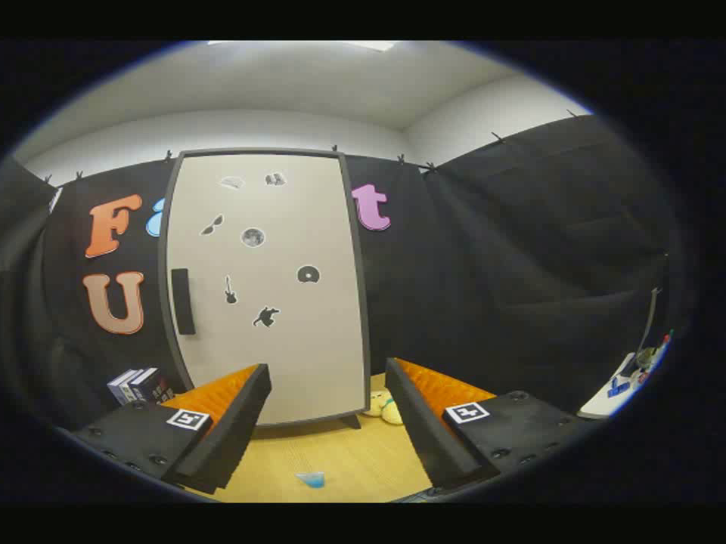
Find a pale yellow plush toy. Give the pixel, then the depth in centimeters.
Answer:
(385,406), 59.6 centimeters

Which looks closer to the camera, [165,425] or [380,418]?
[165,425]

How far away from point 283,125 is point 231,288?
214.0 cm

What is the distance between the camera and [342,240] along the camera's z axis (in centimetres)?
47.7

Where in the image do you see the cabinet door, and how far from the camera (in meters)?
[273,287], 0.409 meters

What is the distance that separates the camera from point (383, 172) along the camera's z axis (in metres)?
1.283

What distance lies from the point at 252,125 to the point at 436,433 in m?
2.389

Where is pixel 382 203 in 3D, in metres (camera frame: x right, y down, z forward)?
(0.107, -0.401, 1.229)

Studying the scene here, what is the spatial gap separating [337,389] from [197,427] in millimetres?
443

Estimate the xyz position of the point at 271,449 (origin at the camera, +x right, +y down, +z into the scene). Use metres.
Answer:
(-0.209, 0.521, 0.442)

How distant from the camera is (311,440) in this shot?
0.505 meters

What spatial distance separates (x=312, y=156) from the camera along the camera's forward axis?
47.7 centimetres

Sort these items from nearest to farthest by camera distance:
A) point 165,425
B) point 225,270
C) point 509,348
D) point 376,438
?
1. point 165,425
2. point 225,270
3. point 376,438
4. point 509,348

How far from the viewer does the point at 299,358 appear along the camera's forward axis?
418 mm

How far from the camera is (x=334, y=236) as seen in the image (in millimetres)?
470

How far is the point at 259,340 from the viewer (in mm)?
390

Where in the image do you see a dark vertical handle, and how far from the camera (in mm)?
[182, 301], 314 mm

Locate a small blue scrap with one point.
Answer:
[311, 479]

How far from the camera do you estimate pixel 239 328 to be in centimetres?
37.6

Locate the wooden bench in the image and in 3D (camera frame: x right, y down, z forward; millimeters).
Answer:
(356, 461), at (10, 505, 415)

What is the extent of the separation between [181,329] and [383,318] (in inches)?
35.93

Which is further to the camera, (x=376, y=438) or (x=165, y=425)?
(x=376, y=438)
